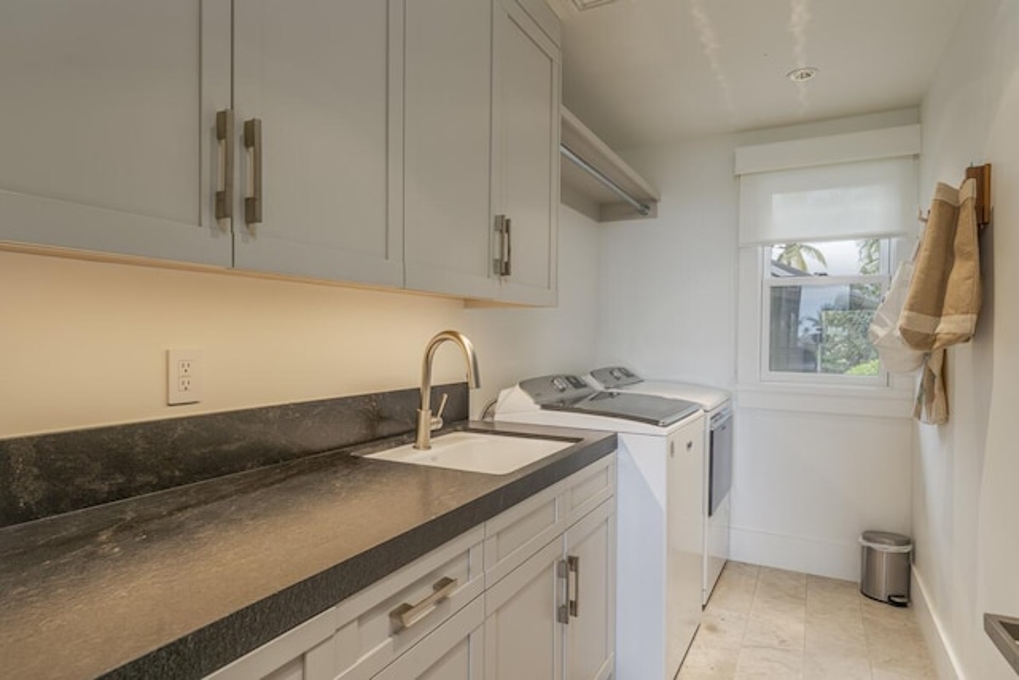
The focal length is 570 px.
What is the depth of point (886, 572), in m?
2.758
